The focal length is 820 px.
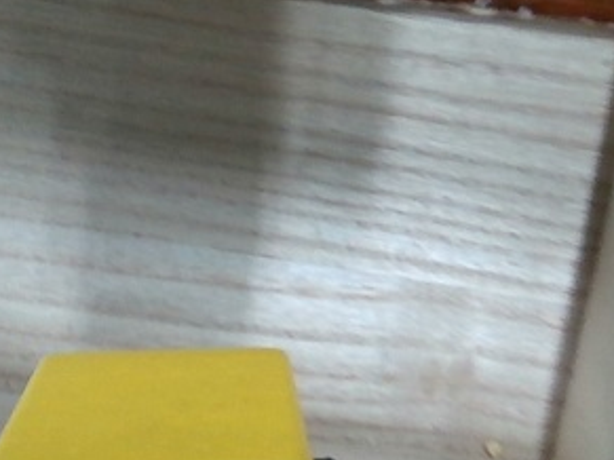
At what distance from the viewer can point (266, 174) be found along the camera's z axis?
243 millimetres

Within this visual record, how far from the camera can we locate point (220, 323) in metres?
0.248

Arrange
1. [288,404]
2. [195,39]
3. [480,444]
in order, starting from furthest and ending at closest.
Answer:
1. [480,444]
2. [195,39]
3. [288,404]

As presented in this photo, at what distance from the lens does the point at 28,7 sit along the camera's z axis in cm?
23.2

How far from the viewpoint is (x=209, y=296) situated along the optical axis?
247 mm

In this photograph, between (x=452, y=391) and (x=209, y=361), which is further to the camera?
(x=452, y=391)

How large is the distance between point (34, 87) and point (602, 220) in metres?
0.172

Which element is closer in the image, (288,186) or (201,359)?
(201,359)

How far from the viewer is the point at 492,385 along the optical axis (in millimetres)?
256

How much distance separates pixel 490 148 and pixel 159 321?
4.38 inches

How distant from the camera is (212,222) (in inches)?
9.60

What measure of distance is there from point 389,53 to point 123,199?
0.089m

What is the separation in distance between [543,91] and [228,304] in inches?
4.39

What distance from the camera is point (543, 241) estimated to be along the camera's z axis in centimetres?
25.0

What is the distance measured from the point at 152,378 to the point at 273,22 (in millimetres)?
125

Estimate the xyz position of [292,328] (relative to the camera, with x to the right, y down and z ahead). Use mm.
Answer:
(-5, 30, 250)

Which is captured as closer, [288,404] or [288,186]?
[288,404]

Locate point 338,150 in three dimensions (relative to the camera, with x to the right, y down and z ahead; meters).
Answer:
(0.009, -0.024, 0.243)

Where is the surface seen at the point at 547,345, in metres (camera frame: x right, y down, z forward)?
(0.071, 0.034, 0.255)

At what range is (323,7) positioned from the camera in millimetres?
237

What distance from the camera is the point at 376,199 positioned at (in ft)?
0.806

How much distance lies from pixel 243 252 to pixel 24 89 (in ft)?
0.268

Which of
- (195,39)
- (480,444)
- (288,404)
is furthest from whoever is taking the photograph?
(480,444)
